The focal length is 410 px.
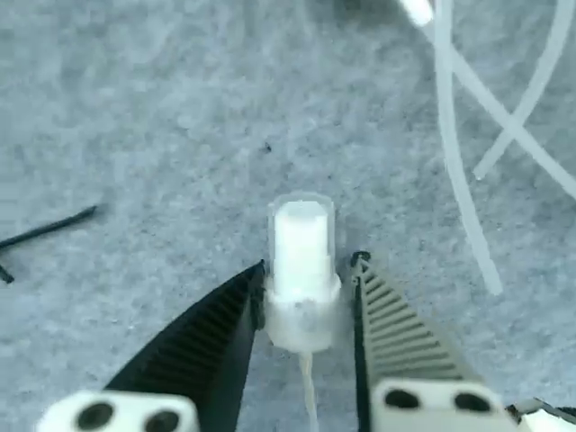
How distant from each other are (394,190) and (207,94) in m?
0.058

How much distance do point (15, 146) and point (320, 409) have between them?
0.148 m

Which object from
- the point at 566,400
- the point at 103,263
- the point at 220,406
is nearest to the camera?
the point at 220,406

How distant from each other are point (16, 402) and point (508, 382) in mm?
202

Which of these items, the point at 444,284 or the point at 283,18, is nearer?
the point at 283,18

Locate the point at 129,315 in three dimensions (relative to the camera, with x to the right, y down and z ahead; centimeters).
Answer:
(-5.3, 3.4, 13.7)

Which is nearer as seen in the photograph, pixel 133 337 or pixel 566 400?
pixel 133 337

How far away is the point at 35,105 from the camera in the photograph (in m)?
0.097

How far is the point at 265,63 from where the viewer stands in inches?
3.74

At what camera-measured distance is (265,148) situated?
107 mm

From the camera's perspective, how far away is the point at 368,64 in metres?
0.097

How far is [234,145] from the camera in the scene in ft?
0.347

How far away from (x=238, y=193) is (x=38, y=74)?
0.055 metres

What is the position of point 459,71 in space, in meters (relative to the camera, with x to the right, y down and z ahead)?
(0.041, -0.034, 0.098)

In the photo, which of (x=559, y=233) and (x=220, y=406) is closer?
(x=220, y=406)

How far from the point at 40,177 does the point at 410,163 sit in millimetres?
99

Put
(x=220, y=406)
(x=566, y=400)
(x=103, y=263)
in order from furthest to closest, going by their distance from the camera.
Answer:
(x=566, y=400), (x=103, y=263), (x=220, y=406)

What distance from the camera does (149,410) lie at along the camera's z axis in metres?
0.073

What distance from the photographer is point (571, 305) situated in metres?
0.148

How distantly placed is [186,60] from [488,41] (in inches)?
2.77

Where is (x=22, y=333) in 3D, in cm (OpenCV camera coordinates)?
(-9.0, 4.0, 13.9)

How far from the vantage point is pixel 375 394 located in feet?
0.249

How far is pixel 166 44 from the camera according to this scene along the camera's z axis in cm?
9.1
